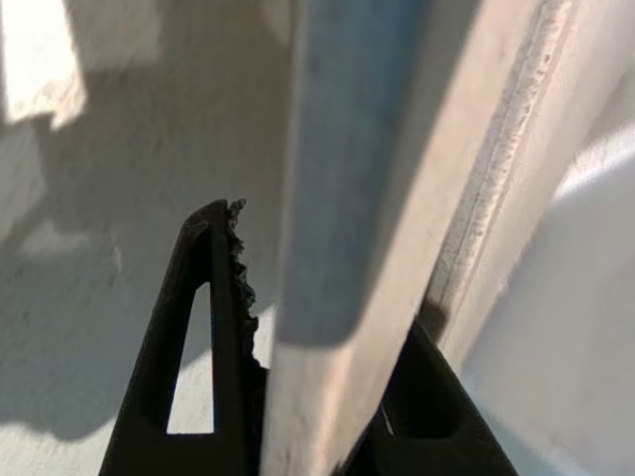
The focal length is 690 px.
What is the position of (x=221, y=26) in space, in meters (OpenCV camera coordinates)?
(-0.031, -0.068, 0.220)

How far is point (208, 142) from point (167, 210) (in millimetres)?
29

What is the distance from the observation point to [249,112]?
9.69 inches

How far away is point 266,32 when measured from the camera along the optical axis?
0.233 meters

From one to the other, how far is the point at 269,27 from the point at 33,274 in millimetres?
116

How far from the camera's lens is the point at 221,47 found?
8.82 inches

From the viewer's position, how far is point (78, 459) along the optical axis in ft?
0.936

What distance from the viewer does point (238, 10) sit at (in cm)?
22.1

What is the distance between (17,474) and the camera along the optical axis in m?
0.268

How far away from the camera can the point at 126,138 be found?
22.2 cm

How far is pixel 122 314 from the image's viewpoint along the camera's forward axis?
10.26 inches

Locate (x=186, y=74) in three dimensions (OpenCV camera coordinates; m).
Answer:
(-0.043, -0.053, 0.221)

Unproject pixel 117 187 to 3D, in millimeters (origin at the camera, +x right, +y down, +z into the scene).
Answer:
(-69, -17, 230)

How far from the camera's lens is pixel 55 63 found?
19.6 cm
